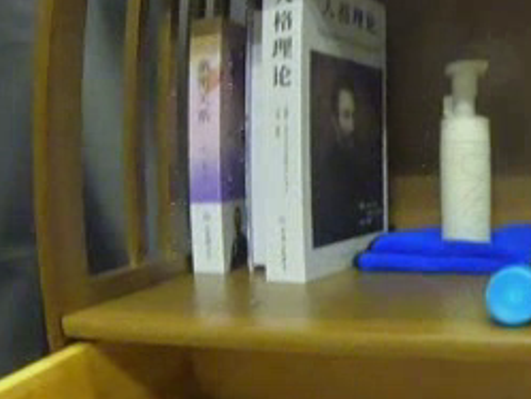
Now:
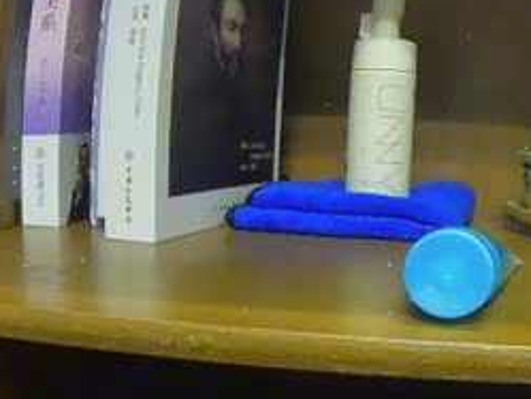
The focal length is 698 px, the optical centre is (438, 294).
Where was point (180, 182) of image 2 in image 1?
[320, 238]
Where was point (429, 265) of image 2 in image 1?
[502, 291]
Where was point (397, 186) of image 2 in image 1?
[481, 233]
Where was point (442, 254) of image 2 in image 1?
[511, 284]
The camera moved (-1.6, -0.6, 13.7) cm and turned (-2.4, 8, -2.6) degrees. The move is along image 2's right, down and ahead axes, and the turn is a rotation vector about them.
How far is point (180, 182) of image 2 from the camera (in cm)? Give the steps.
Same point in image 1: (320, 238)
Lens distortion: too large to triangulate
Estimated depth ≈ 36.2 cm
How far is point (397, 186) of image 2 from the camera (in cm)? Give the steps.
Same point in image 1: (481, 233)
Lens distortion: too large to triangulate
Estimated depth ≈ 44.7 cm
